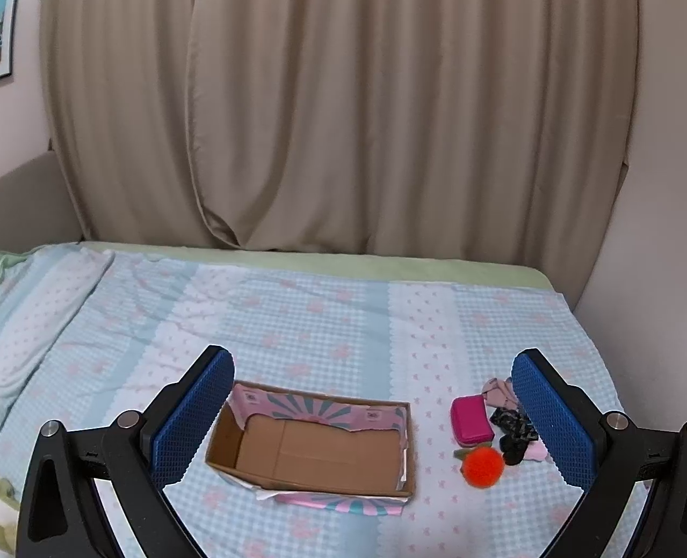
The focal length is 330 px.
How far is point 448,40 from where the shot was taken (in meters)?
0.691

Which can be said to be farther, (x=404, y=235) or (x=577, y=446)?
(x=404, y=235)

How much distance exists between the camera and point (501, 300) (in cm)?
85.8

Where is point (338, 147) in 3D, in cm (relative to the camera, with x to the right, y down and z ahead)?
(-2.0, -37.1, 89.1)

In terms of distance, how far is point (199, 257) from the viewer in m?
1.062

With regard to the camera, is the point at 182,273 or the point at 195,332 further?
the point at 182,273

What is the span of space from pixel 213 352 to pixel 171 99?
107.1 cm

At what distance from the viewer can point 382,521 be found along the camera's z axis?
1.443ft

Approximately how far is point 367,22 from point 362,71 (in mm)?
145

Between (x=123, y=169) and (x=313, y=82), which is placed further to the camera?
(x=123, y=169)

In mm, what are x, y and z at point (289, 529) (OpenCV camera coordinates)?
(-100, 417, 428)

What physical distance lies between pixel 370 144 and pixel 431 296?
0.476m

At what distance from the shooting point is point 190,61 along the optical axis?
0.697m

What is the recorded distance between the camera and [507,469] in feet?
1.594

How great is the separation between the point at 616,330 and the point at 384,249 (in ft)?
2.671

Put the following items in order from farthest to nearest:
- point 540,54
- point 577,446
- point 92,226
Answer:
point 92,226 > point 540,54 > point 577,446

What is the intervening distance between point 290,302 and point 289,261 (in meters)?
0.199

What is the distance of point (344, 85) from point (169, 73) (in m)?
0.576

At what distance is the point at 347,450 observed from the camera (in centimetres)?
55.2

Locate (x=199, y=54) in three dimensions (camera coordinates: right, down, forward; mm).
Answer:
(-415, -599, 689)

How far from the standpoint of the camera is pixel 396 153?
89.2 centimetres

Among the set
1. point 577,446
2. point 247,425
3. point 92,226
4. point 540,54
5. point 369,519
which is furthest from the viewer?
point 92,226

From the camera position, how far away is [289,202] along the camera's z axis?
1.004m
